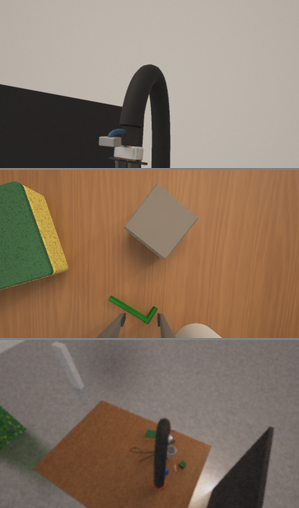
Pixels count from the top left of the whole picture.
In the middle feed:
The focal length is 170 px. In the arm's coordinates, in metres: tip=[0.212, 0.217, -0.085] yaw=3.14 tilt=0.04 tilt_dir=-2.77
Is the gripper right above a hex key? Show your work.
Hex key: at (133, 310)
Going straight down, the gripper lands at: (141, 311)
Error right in the picture ≈ -0.008 m
Error up in the picture ≈ 0.003 m
Picture right, in the arm's axes = (cos(yaw), sin(yaw)) = (cos(3.14), sin(3.14)) = (-1.000, 0.002)
Picture up, in the arm's axes = (-sin(yaw), cos(yaw)) = (-0.002, -1.000)
Move = error right · picture right + error up · picture up = -0.008 · (-1.000, 0.002) + 0.003 · (-0.002, -1.000) = (0.008, -0.003) m
New position = tip + move = (0.212, 0.217) + (0.008, -0.003) = (0.220, 0.214) m
Distance to move = √(0.008² + (-0.003)²) = 0.009 m
Lined up (within 0.02 m)? 0.009 < 0.02, so yes
